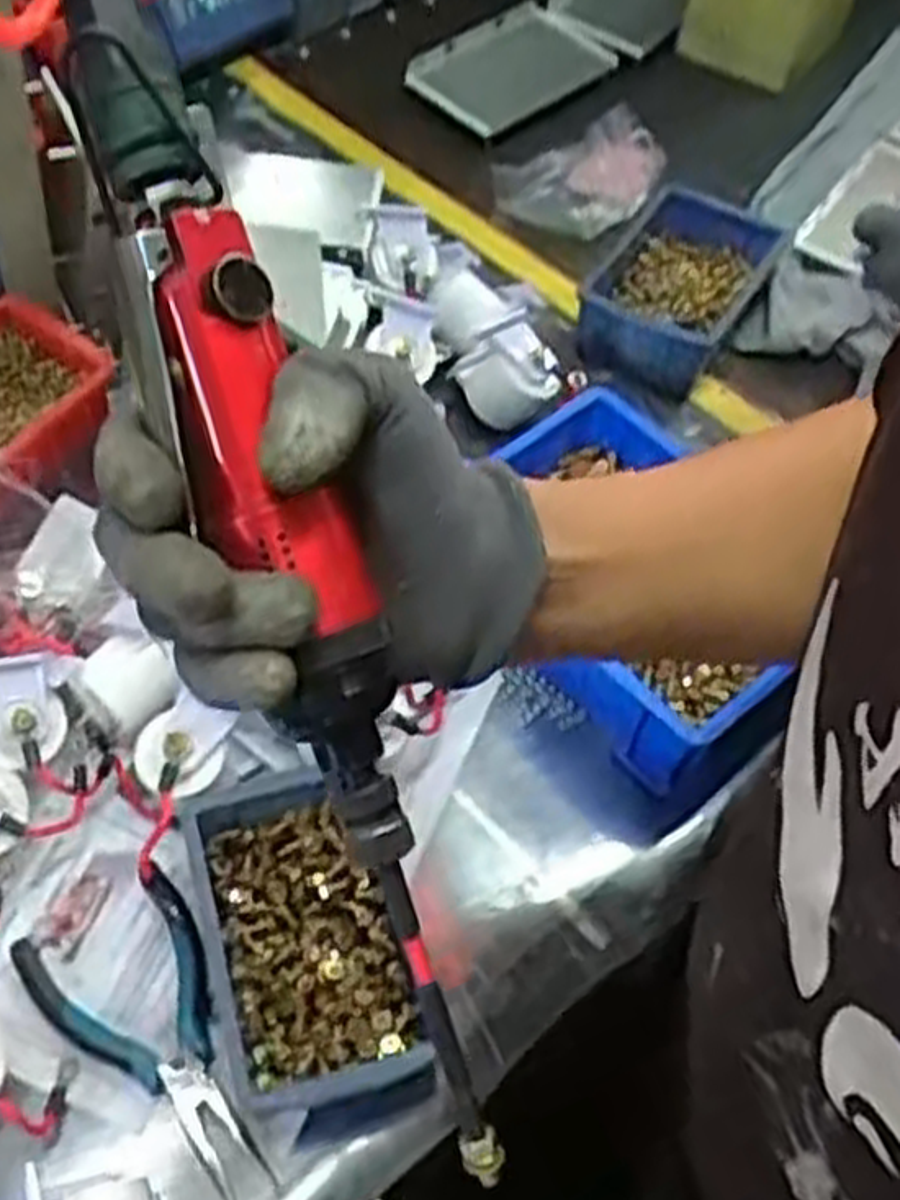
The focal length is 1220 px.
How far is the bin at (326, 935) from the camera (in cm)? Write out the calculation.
Endpoints: (238, 785), (354, 1132)
Physical span: about 16.9 cm
Span in the image = sqrt((354 - 238)^2 + (1132 - 785)^2) = 366 px
Depth = focal length * physical span / span in the image = 1220 * 16.9 / 366 = 56.3 cm
